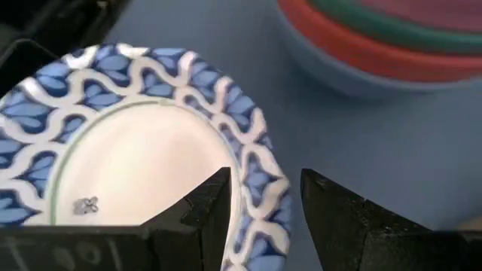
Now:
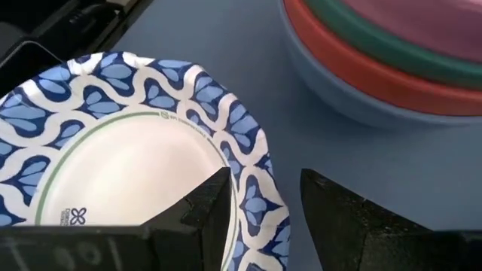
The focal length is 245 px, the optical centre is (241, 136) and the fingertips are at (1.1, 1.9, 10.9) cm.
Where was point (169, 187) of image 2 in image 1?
[175, 173]
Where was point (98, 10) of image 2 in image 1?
[84, 4]
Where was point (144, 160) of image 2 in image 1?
[149, 149]
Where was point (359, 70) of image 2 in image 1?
[355, 49]
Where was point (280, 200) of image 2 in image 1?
[280, 172]
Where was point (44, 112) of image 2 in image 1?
[46, 108]
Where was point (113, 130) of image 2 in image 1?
[114, 121]
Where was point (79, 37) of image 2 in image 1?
[72, 30]
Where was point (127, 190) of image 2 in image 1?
[135, 179]
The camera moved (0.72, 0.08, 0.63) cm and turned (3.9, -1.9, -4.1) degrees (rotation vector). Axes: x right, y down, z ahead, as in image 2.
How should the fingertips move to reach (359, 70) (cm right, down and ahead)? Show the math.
Match in image 1: (355, 49)
Lens distortion: small
Corrected for the turn = (355, 49) rotated by (-3.9, 1.9, 4.1) degrees = (368, 75)
Parallax in x = 368 - 359 = 9 px, too small to triangulate
Depth by eye ≈ 10.4 cm
Right of the camera = (x - centre x) * depth / focal length = (359 - 241) * 10.4 / 245 = 5.0 cm
Down from the camera = (y - centre y) * depth / focal length = (70 - 136) * 10.4 / 245 = -2.8 cm
Offset = (right, down, depth) - fingertips = (5.0, -2.8, 10.4) - (1.1, 1.9, 10.9) = (3.9, -4.7, -0.5) cm
Would the fingertips close on that exact spot? no
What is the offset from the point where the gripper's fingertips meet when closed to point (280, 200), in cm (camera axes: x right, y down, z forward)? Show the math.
Match in image 1: (280, 172)
Lens distortion: small
Corrected for the turn = (280, 172) rotated by (-3.9, 1.9, 4.1) degrees = (286, 193)
Parallax in y = 193 - 200 = -7 px, too small to triangulate
Depth by eye ≈ 11.1 cm
Right of the camera = (x - centre x) * depth / focal length = (280 - 241) * 11.1 / 245 = 1.8 cm
Down from the camera = (y - centre y) * depth / focal length = (200 - 136) * 11.1 / 245 = 2.9 cm
Offset = (right, down, depth) - fingertips = (1.8, 2.9, 11.1) - (1.1, 1.9, 10.9) = (0.7, 1.0, 0.2) cm
Would the fingertips close on that exact spot? maybe
